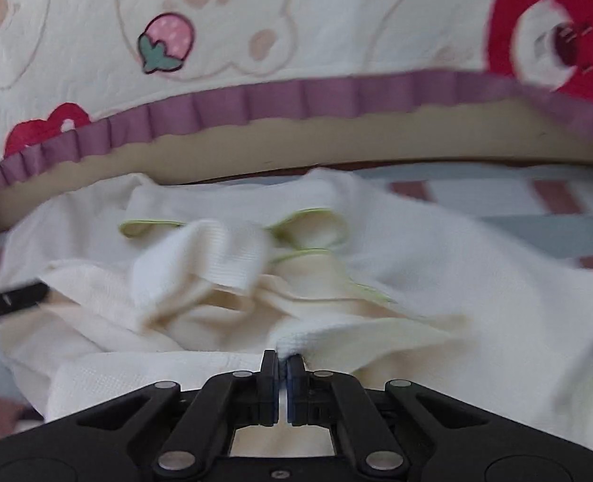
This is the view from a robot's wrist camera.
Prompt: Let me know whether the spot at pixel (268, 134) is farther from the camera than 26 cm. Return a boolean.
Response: True

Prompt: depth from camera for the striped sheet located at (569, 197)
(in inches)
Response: 14.0 in.

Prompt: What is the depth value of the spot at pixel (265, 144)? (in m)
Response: 0.405 m.

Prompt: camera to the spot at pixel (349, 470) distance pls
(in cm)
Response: 5.2 cm.

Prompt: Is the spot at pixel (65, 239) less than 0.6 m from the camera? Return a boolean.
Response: True

